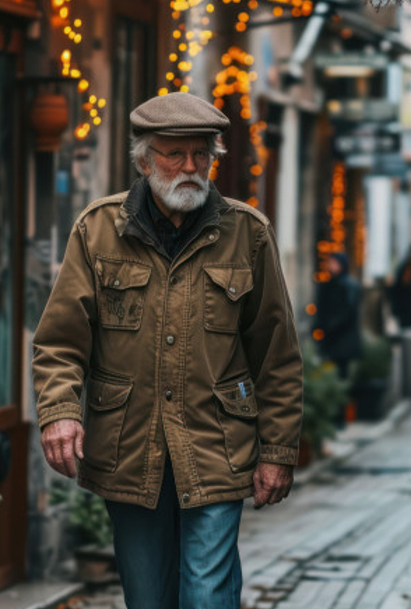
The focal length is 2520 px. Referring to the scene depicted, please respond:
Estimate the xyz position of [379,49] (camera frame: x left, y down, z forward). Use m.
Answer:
(-1.77, -2.60, 25.76)

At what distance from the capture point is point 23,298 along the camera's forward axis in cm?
1309

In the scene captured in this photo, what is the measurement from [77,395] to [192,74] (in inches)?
451

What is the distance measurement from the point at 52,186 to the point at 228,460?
6.11 meters

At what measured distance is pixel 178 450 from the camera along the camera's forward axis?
7.12 m

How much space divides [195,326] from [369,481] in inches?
511

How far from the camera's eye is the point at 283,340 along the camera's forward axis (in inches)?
290

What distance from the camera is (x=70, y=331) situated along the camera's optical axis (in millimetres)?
7217

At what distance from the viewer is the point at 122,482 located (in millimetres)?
7169

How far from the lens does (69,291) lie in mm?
7235

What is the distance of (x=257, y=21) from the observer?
20127 mm

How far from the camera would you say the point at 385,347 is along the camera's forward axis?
26595 mm

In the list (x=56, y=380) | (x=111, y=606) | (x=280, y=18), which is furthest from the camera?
(x=280, y=18)

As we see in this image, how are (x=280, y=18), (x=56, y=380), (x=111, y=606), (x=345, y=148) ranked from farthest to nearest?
(x=345, y=148), (x=280, y=18), (x=111, y=606), (x=56, y=380)

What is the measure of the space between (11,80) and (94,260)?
5688 millimetres

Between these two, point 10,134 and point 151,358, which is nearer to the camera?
point 151,358

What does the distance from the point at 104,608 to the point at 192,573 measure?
5.29 metres

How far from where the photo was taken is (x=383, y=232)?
36.8 meters

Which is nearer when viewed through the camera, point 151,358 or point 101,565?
point 151,358

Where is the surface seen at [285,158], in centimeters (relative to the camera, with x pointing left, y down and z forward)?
(-82, -150, 2587)

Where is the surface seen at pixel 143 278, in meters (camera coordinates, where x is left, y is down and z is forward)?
(0.18, -0.07, 7.23)

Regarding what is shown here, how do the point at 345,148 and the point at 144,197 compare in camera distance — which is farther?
the point at 345,148

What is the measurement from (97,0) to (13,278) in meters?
2.09
